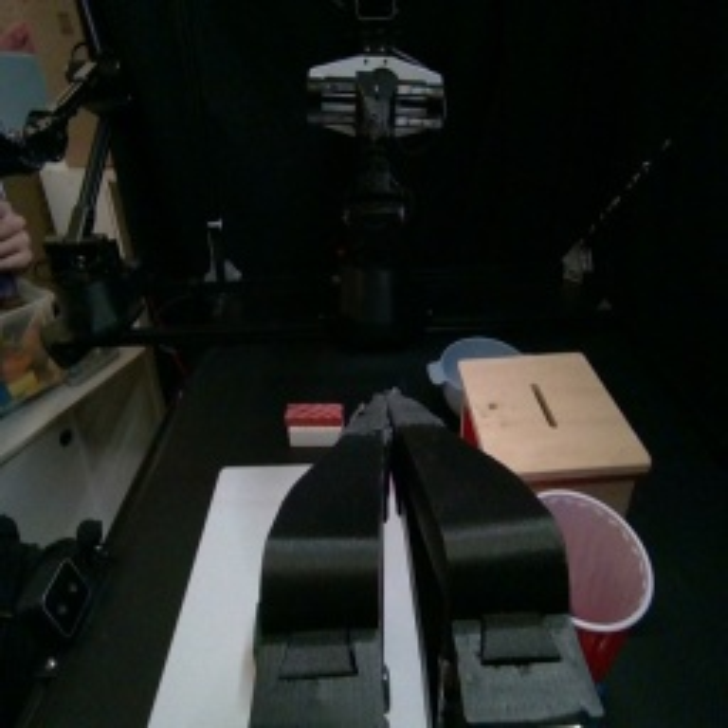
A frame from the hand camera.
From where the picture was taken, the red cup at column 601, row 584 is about 14.8 inches away.
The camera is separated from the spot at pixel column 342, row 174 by 35.8 inches.
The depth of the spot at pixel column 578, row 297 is 34.8 inches.
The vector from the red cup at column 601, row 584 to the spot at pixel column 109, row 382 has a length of 45.4 inches.
